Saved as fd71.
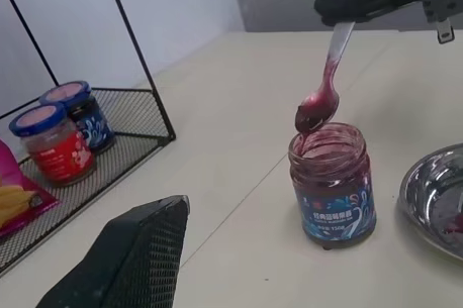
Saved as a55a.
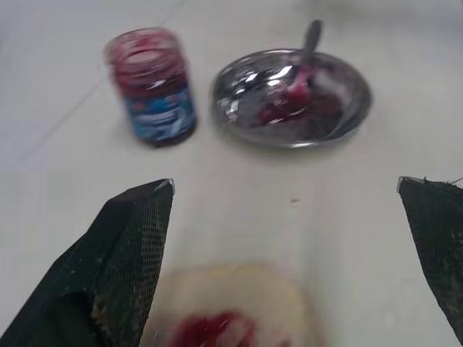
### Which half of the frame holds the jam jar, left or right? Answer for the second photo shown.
left

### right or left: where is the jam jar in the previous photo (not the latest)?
right

